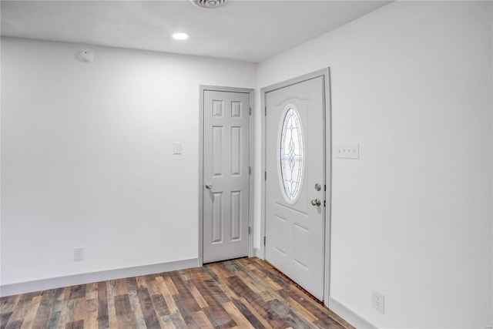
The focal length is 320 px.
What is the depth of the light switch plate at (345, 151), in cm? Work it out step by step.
Edge pixels: (335, 151), (359, 151)
Real size ≈ 18.6 cm
Apparent size = 359 - 335 = 24 px
Depth = focal length * real size / apparent size = 320 * 18.6 / 24 = 248.0 cm
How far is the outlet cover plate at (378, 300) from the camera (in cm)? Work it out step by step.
Edge pixels: (372, 290), (384, 313)
Real size ≈ 17.6 cm
Apparent size = sqrt((384 - 372)^2 + (313 - 290)^2) = 26 px
Depth = focal length * real size / apparent size = 320 * 17.6 / 26 = 216.6 cm
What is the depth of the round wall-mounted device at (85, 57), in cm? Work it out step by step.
Edge pixels: (78, 56), (94, 56)
Real size ≈ 14.9 cm
Apparent size = 94 - 78 = 16 px
Depth = focal length * real size / apparent size = 320 * 14.9 / 16 = 298.0 cm
